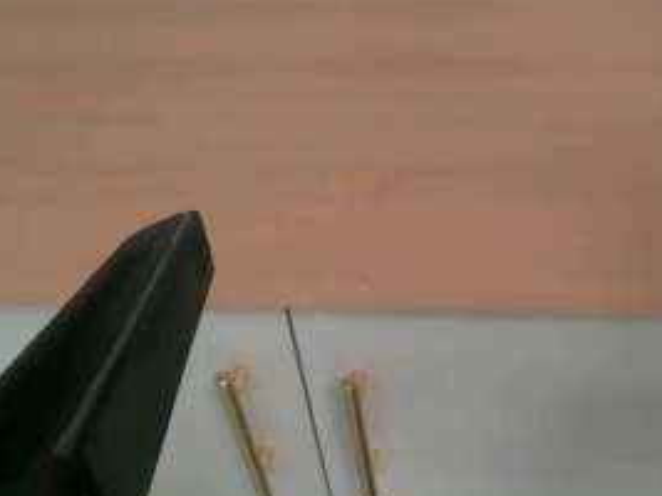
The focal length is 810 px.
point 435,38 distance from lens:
69.8 cm
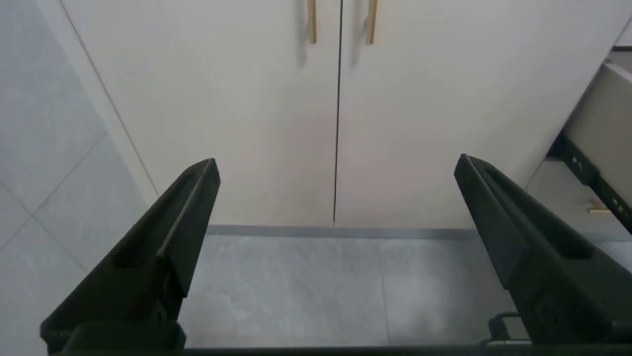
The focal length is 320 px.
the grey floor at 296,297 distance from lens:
81.7 cm
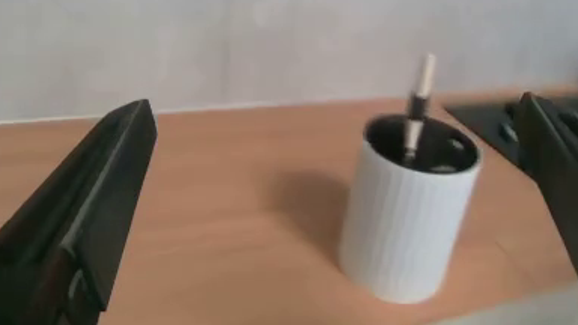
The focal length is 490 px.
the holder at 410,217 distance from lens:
56.0 cm
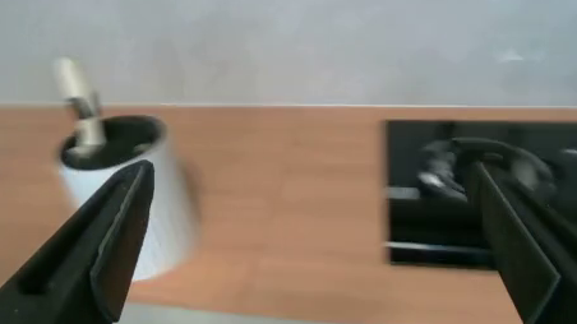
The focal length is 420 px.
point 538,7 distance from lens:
82.3 cm
